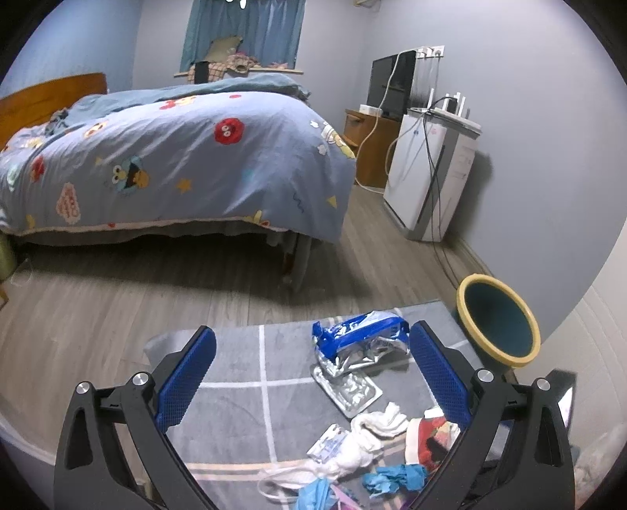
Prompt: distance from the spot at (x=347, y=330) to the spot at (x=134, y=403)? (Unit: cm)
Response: ~30.7 centimeters

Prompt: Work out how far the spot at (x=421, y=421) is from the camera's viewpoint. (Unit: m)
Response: ~0.262 meters

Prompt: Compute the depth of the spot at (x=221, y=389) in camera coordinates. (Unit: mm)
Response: ~275 millimeters

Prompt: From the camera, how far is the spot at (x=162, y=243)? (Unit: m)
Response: ~0.832 meters

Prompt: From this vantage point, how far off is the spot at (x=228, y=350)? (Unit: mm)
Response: ~325 millimeters

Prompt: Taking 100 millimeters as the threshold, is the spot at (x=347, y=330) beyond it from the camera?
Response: Yep

